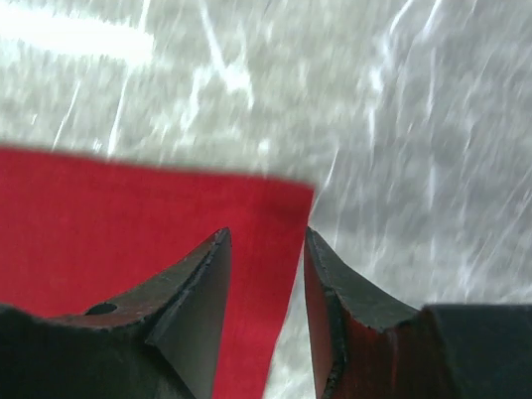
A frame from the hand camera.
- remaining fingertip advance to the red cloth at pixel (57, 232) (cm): 1.8
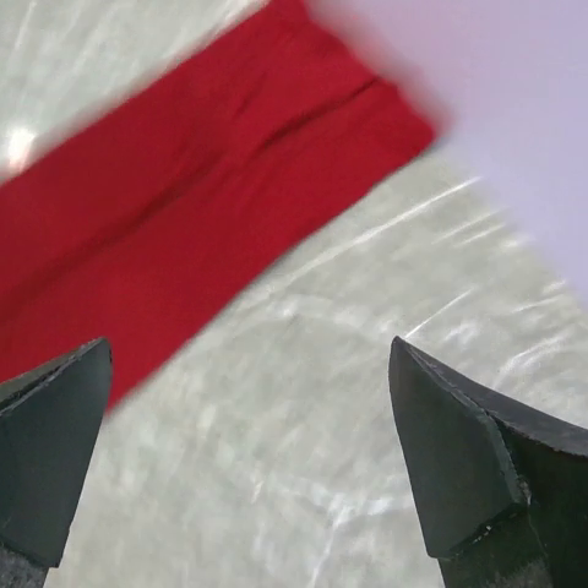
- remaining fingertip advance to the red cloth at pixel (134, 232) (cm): 26.9
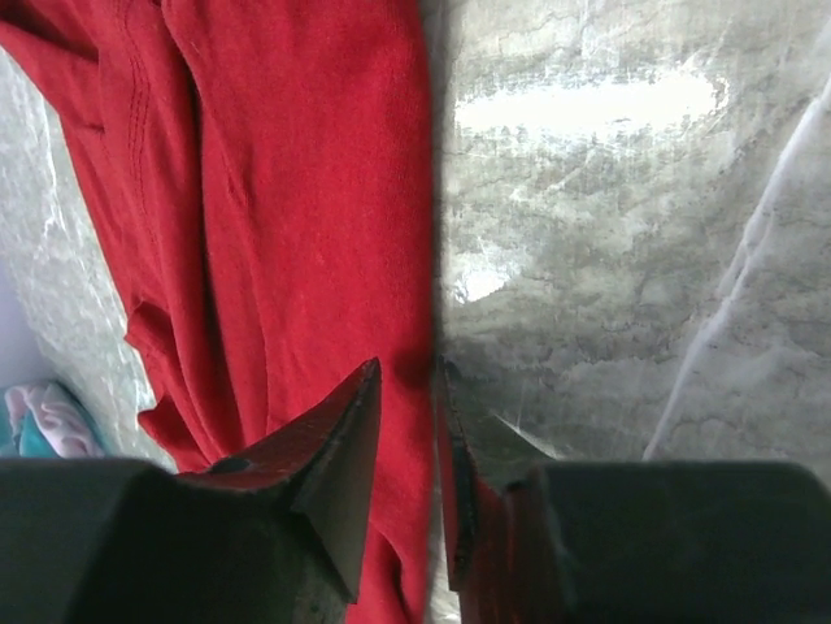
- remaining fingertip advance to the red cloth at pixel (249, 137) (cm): 5.9
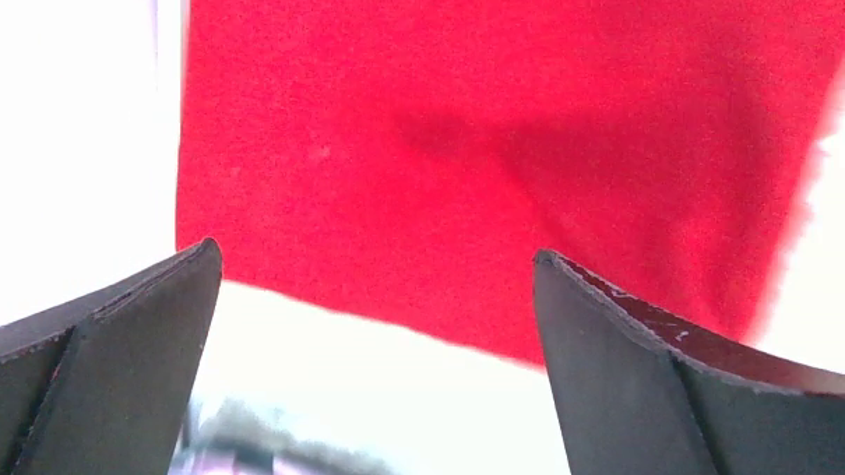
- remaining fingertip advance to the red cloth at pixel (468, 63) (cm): 10.7
